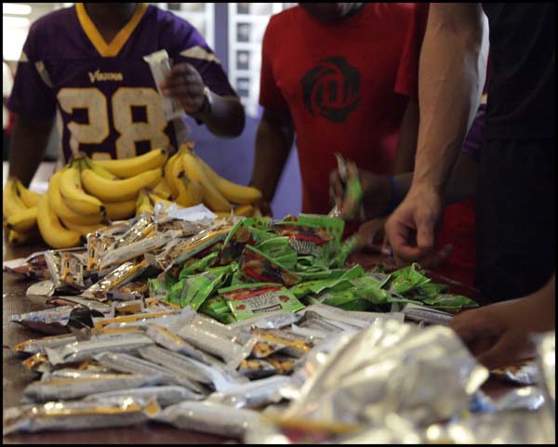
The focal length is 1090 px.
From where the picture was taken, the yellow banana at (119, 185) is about 6.9 ft away.
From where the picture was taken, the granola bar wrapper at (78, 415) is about 3.4 ft away.
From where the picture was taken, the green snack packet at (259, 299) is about 4.5 ft away.
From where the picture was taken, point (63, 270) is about 5.2 ft away.
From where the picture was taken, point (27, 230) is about 6.9 ft away.
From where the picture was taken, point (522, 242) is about 4.7 ft away.
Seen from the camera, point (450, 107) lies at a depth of 5.3 ft.
